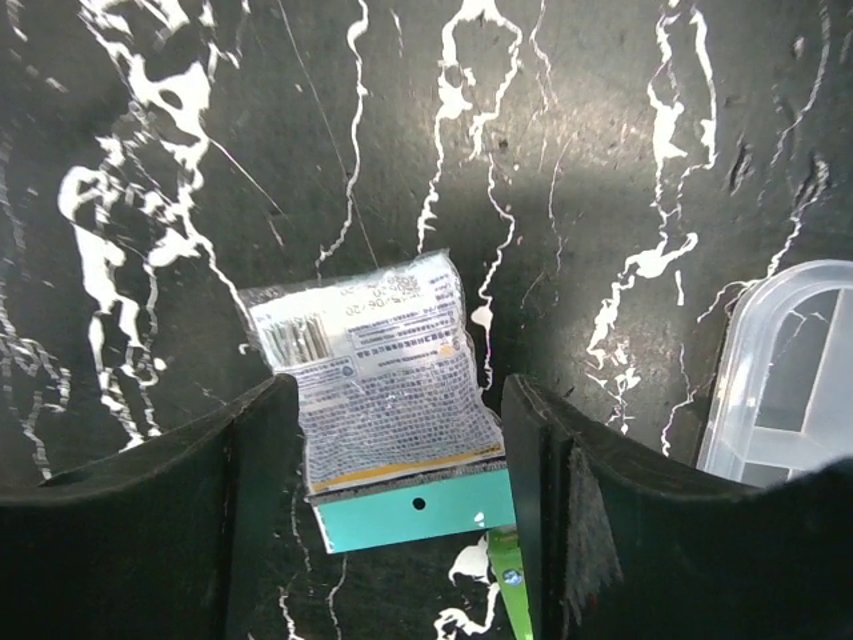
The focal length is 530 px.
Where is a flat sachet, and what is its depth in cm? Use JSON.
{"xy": [380, 367], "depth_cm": 17.3}
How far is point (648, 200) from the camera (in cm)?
16.2
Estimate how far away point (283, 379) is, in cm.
13.8
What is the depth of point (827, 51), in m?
0.15
